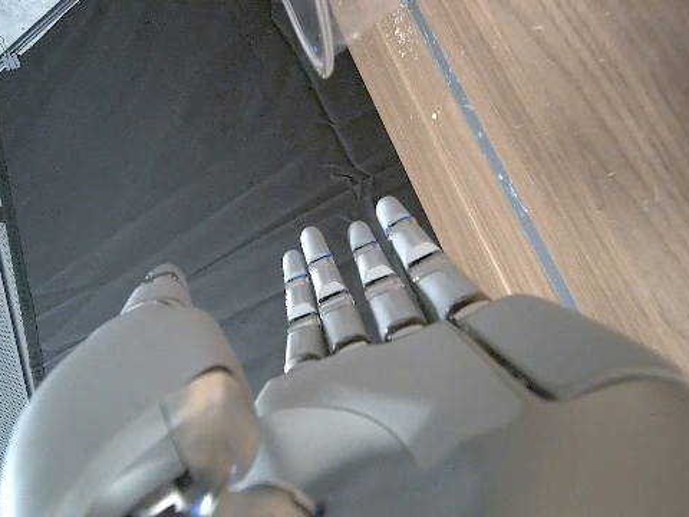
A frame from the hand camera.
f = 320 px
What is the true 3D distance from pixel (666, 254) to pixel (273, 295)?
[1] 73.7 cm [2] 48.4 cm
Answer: 2
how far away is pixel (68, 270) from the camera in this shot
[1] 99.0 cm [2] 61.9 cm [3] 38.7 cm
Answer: 2
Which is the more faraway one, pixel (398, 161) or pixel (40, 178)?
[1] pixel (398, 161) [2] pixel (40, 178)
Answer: 2
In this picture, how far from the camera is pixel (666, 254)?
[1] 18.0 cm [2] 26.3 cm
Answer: 1
